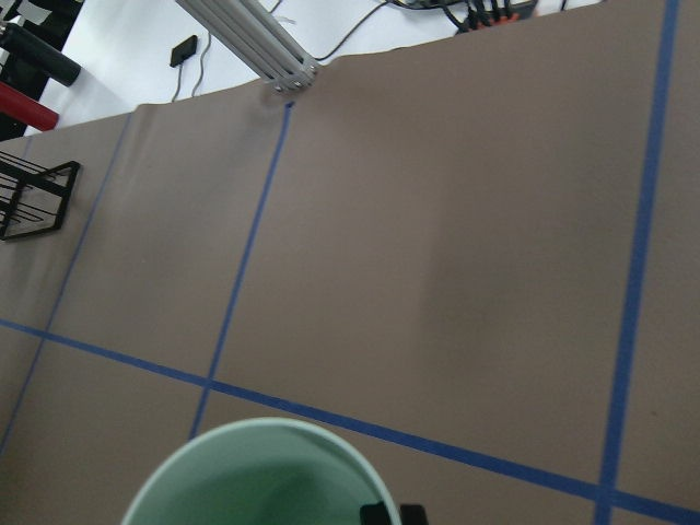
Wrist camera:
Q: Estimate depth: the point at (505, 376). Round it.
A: 39 centimetres or so.
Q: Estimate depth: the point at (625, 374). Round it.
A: 34 centimetres or so.
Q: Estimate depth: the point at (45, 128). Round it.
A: 130 centimetres or so.
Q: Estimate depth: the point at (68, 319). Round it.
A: 81 centimetres or so.
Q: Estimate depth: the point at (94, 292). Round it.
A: 79 centimetres or so.
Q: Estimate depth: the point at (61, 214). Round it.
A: 94 centimetres or so.
